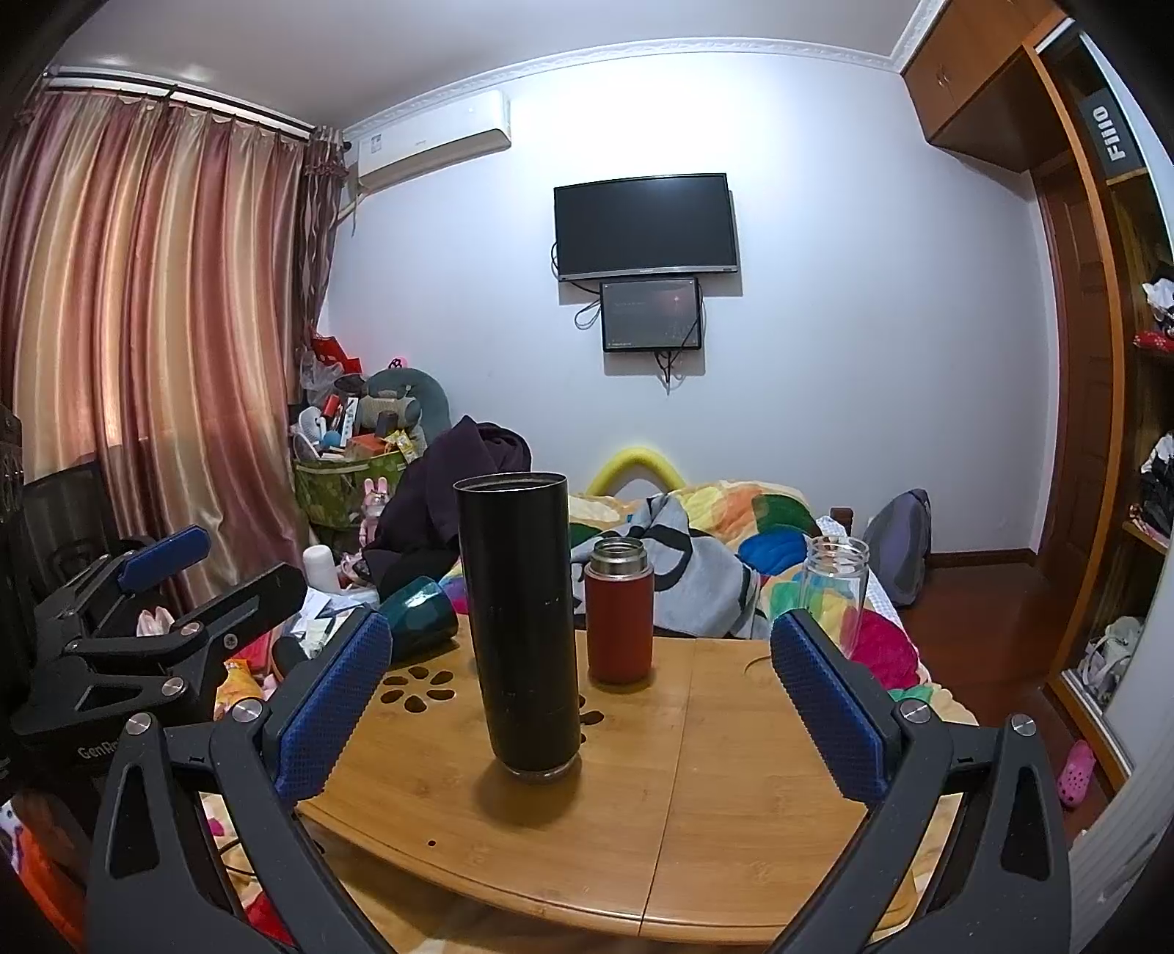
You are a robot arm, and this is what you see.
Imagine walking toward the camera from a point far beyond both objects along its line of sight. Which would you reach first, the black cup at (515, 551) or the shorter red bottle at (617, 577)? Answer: The shorter red bottle
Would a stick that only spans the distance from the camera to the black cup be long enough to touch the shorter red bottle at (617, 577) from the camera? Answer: No
